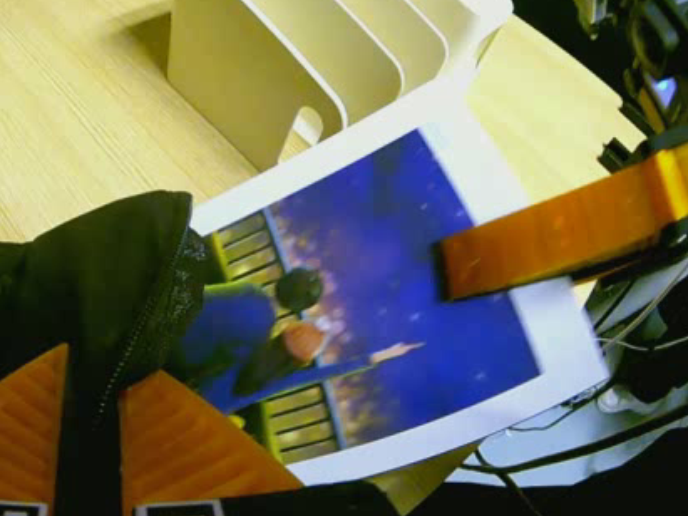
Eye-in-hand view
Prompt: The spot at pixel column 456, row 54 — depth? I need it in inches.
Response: Its depth is about 22.6 inches.

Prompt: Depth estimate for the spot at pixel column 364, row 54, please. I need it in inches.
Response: It's 17.4 inches away.

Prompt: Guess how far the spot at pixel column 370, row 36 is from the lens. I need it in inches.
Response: Estimated at 16.8 inches.

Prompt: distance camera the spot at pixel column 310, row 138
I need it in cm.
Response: Depth: 45.9 centimeters.

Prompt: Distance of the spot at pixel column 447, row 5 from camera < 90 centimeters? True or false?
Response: True.

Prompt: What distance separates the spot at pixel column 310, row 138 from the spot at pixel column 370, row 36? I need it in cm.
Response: My estimate is 11.3 centimeters.

